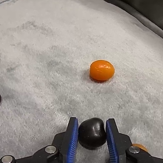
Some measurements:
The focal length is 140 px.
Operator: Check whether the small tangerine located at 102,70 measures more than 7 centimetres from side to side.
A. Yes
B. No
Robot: B
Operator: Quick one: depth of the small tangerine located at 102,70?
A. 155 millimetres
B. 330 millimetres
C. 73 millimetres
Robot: A
